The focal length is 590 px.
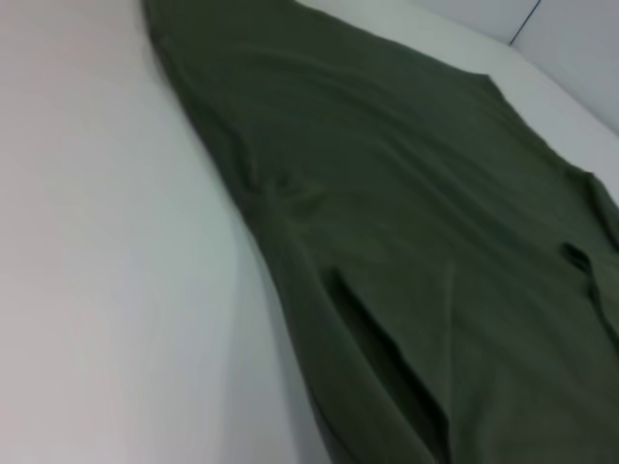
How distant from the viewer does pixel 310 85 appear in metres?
0.53

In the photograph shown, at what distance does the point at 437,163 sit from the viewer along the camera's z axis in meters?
0.52

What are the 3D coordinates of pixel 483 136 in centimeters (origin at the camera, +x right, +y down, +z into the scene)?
(19.6, -10.9, 64.8)

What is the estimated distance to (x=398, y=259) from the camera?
362 mm

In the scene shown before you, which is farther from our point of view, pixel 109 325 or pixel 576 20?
pixel 576 20

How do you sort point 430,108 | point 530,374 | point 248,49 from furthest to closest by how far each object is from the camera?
point 430,108 > point 248,49 > point 530,374

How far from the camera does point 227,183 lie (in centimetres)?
34.6

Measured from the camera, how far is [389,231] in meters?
0.39

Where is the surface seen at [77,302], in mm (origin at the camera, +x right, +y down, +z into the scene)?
(-88, 26, 233)

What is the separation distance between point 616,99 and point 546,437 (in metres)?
0.92

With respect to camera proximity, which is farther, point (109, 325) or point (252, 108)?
point (252, 108)

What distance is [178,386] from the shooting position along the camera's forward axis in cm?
22.3

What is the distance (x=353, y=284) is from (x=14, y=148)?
182 mm

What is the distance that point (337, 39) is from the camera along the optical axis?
26.79 inches

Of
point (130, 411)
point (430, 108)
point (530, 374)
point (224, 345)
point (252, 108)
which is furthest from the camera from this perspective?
point (430, 108)

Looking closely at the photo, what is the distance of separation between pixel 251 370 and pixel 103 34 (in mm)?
296

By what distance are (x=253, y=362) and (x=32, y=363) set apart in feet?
0.28

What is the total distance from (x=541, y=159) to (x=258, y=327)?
520 millimetres

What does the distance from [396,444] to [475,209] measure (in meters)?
0.27

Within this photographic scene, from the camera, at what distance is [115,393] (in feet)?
0.69

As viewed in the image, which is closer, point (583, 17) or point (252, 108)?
point (252, 108)

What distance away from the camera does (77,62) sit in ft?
1.24

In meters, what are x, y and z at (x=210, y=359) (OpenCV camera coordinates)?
(-0.038, 0.050, 0.240)
